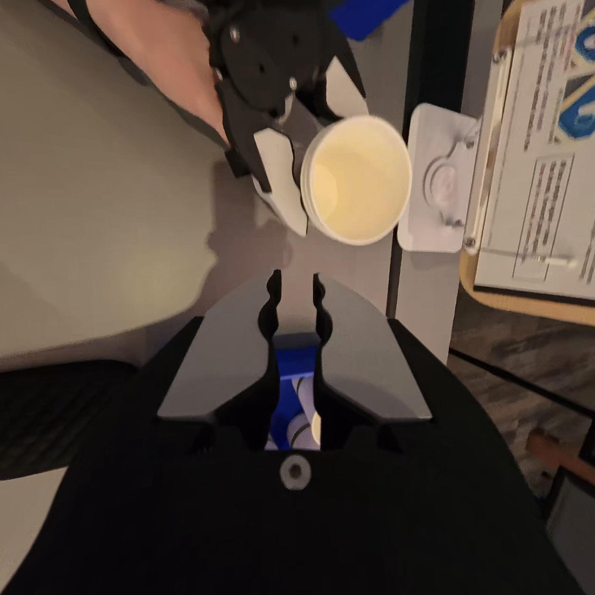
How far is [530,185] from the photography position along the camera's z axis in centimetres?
27.3

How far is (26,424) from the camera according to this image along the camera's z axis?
0.287 m

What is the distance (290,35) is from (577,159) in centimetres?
29.3

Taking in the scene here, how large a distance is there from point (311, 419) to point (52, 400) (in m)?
0.299

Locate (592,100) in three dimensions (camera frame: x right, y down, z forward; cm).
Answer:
(27.4, -18.3, 23.5)

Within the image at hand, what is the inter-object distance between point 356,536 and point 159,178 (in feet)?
1.165

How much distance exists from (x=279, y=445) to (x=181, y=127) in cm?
48.1

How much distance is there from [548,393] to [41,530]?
1.156 meters

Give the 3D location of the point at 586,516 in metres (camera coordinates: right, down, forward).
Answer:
(0.575, 0.436, 0.515)

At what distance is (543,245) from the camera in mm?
274

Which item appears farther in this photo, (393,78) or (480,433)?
(393,78)

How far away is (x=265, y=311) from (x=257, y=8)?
0.584 feet

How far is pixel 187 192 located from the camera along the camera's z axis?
12.23 inches

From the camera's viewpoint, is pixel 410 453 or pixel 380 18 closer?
pixel 410 453

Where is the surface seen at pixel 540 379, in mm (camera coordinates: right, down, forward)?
(2058, 695, 2178)

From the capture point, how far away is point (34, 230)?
0.268 m

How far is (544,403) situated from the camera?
2.285 meters

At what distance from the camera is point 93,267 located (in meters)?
0.293

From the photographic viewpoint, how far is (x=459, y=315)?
1618mm

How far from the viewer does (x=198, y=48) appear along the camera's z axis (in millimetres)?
169

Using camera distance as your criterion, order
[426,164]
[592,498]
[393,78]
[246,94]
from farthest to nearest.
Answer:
1. [592,498]
2. [426,164]
3. [393,78]
4. [246,94]

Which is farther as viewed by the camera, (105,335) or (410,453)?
(105,335)

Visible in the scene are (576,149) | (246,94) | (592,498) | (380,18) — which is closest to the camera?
(246,94)
